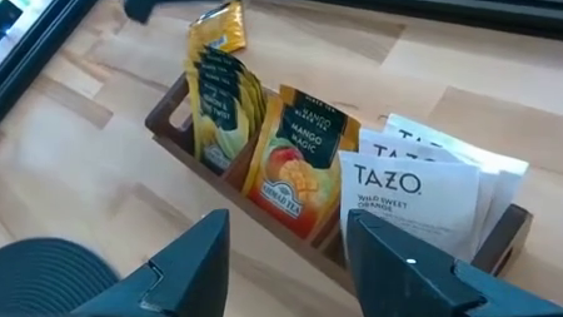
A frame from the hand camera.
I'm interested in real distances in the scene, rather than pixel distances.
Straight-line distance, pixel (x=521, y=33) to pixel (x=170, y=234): 29.8 centimeters.
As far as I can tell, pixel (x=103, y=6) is 55.8 centimeters from the camera.
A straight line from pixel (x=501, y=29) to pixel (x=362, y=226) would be 26.2 centimeters long.
